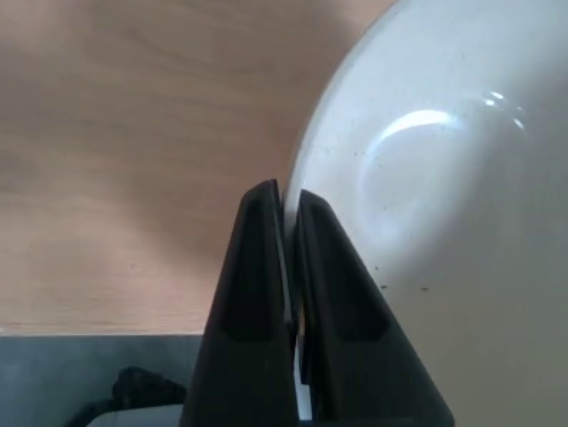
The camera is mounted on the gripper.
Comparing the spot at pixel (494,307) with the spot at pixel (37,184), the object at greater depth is the spot at pixel (494,307).
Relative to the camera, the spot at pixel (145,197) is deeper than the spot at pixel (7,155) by 0.02m.
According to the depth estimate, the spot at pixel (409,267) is 0.17m from the camera.
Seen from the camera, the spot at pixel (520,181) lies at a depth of 0.18m.
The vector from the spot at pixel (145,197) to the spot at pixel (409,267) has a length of 0.10m.
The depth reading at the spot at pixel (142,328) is 0.15m.
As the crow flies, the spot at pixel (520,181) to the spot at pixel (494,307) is 0.05m.
